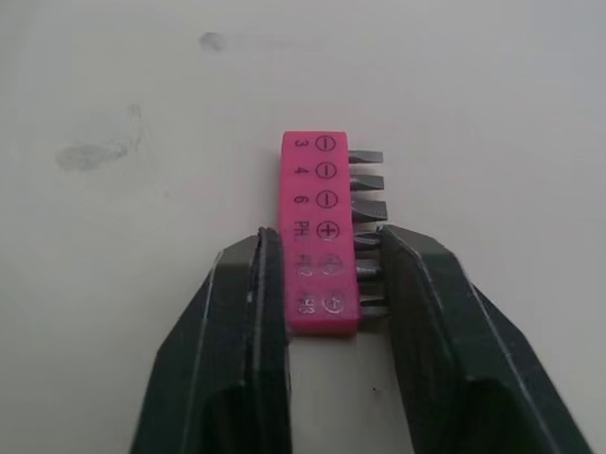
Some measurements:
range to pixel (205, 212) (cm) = 10.5
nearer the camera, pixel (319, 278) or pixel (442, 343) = pixel (442, 343)
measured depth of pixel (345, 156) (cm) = 10.5
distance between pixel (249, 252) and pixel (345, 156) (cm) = 3.8
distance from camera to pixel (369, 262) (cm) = 9.6
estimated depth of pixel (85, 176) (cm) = 11.3
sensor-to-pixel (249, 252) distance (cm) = 8.1
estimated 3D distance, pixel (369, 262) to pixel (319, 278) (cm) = 1.2
